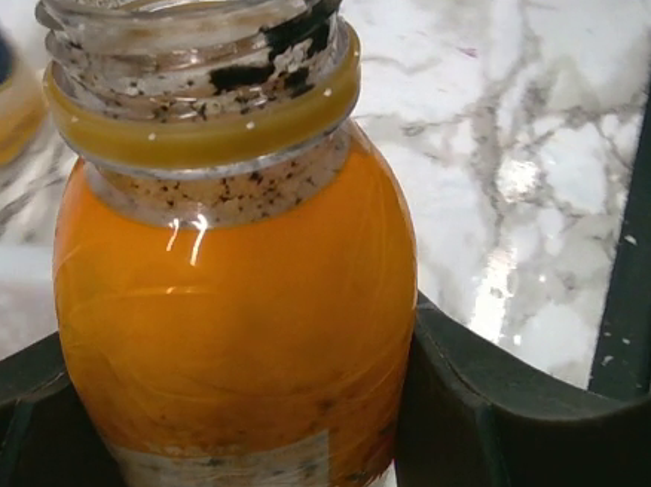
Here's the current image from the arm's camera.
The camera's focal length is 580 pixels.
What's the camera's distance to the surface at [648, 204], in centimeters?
Roughly 33.4 centimeters.
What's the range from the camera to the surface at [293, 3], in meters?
About 0.059 meters from the camera.
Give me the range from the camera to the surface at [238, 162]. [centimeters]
The camera is 6.4 centimeters from the surface at [238, 162].
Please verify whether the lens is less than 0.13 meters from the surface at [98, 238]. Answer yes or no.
Yes.
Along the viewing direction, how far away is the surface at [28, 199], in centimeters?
Depth: 30.3 centimeters.
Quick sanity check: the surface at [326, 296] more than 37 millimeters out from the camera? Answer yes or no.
Yes.
